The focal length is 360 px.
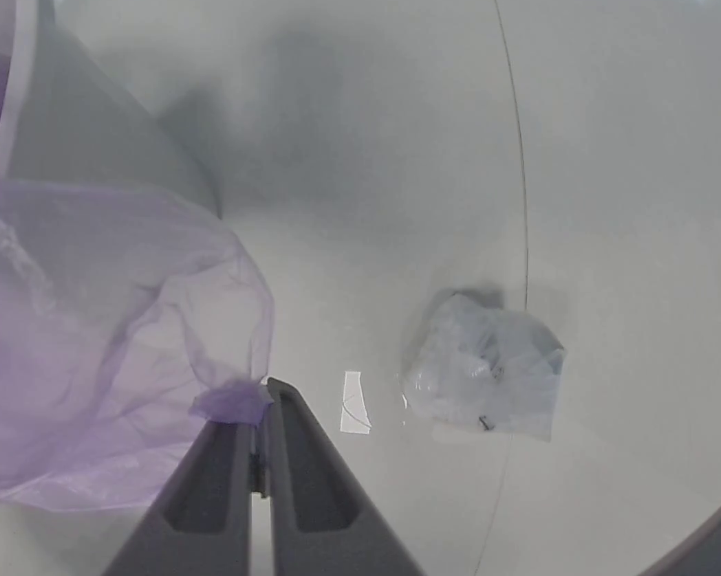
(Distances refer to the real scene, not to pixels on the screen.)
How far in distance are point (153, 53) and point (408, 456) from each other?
450 mm

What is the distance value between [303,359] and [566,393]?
0.221m

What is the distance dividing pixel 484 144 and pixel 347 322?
188 mm

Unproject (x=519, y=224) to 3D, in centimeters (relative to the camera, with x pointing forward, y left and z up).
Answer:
(28.9, -13.2, 4.7)

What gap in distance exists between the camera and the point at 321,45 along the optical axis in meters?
0.284

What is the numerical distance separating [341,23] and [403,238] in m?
0.213

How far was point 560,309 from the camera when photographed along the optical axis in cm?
29.0

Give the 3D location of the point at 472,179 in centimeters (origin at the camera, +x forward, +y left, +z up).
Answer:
(28.9, -9.5, 8.6)

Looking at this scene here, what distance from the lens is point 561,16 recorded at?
0.961 feet

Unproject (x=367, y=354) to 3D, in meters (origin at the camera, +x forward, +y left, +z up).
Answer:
(0.289, -0.007, -0.052)

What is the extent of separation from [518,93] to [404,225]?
166mm

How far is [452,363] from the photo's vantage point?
28.4 centimetres

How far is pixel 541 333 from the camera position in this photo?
11.08 inches

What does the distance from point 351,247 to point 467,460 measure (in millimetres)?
201

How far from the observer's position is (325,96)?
0.287m

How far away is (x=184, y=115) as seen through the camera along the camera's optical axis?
279mm

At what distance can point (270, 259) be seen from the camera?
290mm

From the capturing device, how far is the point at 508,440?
0.965 feet
